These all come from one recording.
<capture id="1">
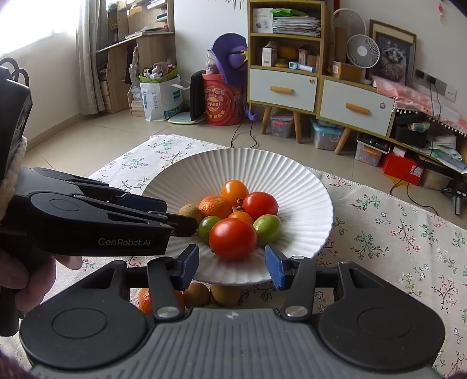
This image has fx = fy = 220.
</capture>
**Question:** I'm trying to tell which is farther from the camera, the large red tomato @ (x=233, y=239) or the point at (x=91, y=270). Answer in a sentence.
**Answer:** Of the large red tomato @ (x=233, y=239) and the point at (x=91, y=270), the more distant from the viewpoint is the point at (x=91, y=270).

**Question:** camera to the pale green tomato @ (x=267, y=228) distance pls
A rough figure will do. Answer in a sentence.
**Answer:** The estimated depth of the pale green tomato @ (x=267, y=228) from the camera is 19 cm.

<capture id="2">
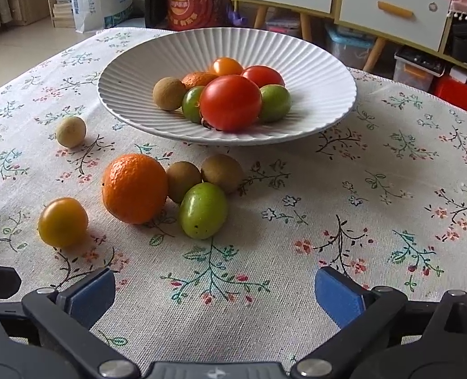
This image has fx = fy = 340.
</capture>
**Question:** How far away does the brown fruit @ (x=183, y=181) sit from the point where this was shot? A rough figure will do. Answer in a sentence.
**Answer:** The distance between the lens and the brown fruit @ (x=183, y=181) is 20 cm.

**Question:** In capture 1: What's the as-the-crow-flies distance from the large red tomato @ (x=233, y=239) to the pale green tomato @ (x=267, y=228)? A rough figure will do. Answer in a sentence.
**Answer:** The distance of the large red tomato @ (x=233, y=239) from the pale green tomato @ (x=267, y=228) is about 4 cm.

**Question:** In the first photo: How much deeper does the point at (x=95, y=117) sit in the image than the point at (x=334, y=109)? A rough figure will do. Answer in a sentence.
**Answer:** The point at (x=95, y=117) sits deeper in the scene than the point at (x=334, y=109), by 90 cm.

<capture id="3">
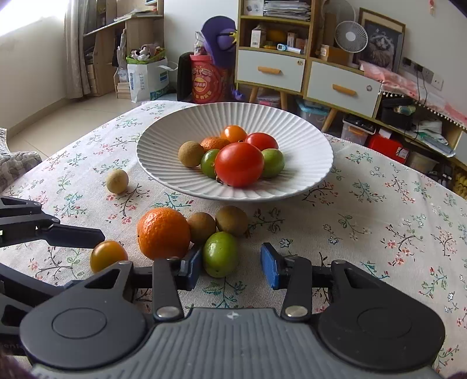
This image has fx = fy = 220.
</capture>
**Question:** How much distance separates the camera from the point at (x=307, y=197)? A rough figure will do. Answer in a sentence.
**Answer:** The point at (x=307, y=197) is at a depth of 22 cm.

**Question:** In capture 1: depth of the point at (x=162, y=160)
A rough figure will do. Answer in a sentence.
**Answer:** From the lens, the point at (x=162, y=160) is about 38 cm away.

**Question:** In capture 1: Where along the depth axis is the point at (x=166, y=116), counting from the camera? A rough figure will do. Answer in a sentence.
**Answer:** The camera sees the point at (x=166, y=116) at a depth of 148 cm.

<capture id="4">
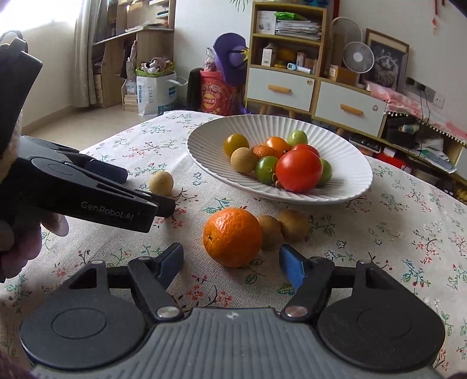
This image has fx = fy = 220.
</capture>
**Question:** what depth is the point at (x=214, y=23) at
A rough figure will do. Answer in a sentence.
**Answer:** The point at (x=214, y=23) lies at roughly 115 cm from the camera.

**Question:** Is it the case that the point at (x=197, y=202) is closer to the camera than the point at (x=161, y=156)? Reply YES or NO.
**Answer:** YES

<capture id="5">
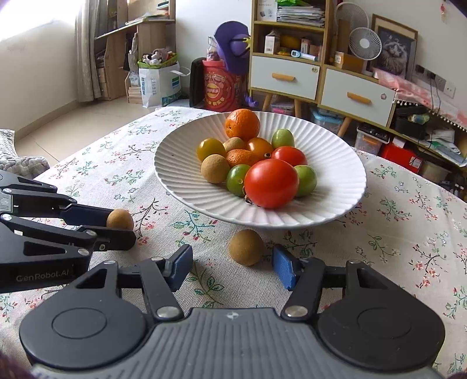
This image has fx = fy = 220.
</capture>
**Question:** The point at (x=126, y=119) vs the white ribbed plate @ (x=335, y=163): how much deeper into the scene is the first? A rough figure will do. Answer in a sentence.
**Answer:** The range offset of the point at (x=126, y=119) beyond the white ribbed plate @ (x=335, y=163) is 110 cm.

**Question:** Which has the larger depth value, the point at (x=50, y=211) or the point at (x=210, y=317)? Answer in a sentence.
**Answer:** Ranking the point at (x=50, y=211) and the point at (x=210, y=317) by depth, the farther comes out as the point at (x=50, y=211).

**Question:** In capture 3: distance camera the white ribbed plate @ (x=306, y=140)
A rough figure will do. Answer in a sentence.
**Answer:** The depth of the white ribbed plate @ (x=306, y=140) is 24 cm.

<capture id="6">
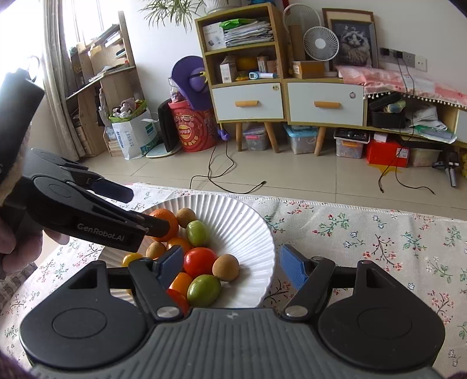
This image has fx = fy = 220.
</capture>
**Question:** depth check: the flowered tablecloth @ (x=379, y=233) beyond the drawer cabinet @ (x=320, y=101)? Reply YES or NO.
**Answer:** NO

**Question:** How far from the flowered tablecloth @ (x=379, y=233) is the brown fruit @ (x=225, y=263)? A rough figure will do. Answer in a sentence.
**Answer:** The distance separating the brown fruit @ (x=225, y=263) and the flowered tablecloth @ (x=379, y=233) is roughly 20 cm.

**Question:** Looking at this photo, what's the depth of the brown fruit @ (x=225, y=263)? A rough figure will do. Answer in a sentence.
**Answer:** The image puts the brown fruit @ (x=225, y=263) at a depth of 20 cm.

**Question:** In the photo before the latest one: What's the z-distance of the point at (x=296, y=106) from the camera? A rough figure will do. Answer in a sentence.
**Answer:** The camera is separated from the point at (x=296, y=106) by 105 cm.

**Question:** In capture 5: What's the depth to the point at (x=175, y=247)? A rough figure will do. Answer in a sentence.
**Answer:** The distance between the lens and the point at (x=175, y=247) is 17 cm.

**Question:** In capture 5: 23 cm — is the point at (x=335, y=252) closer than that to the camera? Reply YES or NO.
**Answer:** YES

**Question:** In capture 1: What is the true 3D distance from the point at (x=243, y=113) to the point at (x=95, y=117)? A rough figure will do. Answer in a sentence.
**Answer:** The point at (x=95, y=117) lies at a distance from the point at (x=243, y=113) of about 158 cm.

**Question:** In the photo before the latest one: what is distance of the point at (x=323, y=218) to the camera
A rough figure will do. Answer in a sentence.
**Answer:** The distance between the lens and the point at (x=323, y=218) is 14 cm.

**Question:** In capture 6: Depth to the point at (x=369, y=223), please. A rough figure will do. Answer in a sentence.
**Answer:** The camera sees the point at (x=369, y=223) at a depth of 24 cm.

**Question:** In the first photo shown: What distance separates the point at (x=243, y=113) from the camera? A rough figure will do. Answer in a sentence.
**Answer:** The point at (x=243, y=113) has a depth from the camera of 135 cm.

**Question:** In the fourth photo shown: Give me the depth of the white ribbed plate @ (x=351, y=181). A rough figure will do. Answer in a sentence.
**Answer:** The white ribbed plate @ (x=351, y=181) is at a depth of 20 cm.

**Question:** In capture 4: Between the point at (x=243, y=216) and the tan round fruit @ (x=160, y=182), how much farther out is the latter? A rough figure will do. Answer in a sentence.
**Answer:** The additional distance from the camera to the tan round fruit @ (x=160, y=182), beyond the point at (x=243, y=216), is 6 cm.

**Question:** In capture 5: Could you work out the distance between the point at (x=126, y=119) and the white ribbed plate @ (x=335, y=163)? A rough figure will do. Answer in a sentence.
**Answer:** In the real scene, the point at (x=126, y=119) and the white ribbed plate @ (x=335, y=163) are separated by 147 cm, point to point.

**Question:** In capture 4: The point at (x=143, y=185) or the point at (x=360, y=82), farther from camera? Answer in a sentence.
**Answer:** Comparing the point at (x=360, y=82) and the point at (x=143, y=185), the more distant object is the point at (x=360, y=82).

